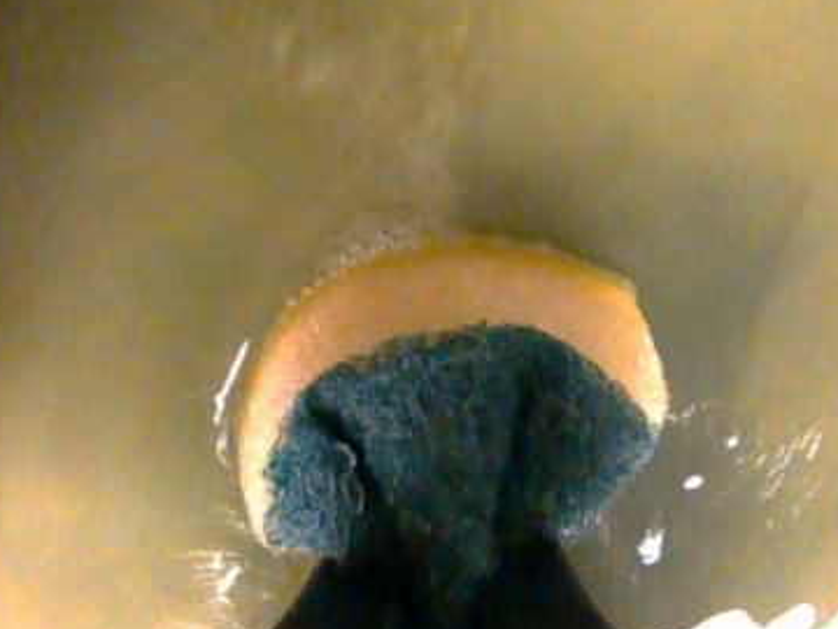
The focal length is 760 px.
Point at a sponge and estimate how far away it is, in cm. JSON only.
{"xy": [457, 397], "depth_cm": 7.8}
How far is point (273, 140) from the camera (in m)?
0.084
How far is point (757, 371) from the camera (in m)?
0.093
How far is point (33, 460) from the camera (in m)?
0.090
